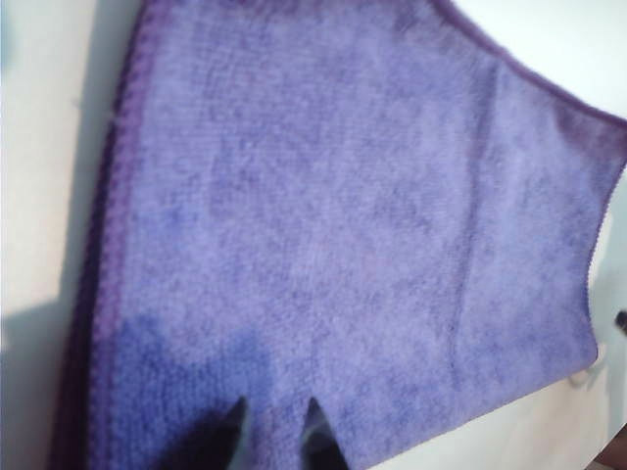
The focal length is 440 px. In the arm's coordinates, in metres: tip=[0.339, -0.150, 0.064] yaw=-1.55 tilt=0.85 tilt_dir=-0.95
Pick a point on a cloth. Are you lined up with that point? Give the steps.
Cloth: at (351, 205)
Going straight down, the gripper lands at: (215, 377)
Offset right in the image ≈ 0.047 m
Offset up in the image ≈ 0.044 m
Image right, in the arm's axes = (cos(yaw), sin(yaw)) = (cos(-1.55), sin(-1.55)) = (0.021, -1.000)
Image up, in the arm's axes = (-sin(yaw), cos(yaw)) = (1.000, 0.021)
Move = offset right × image right + offset up × image up = 0.047 × (0.021, -1.000) + 0.044 × (1.000, 0.021) = (0.045, -0.046) m
Goal = tip + move = (0.339, -0.150) + (0.045, -0.046) = (0.384, -0.196) m
Length of the move = √(0.045² + (-0.046)²) = 0.064 m
Lined up (within 0.02 m)? 0.064 ≥ 0.02, so no
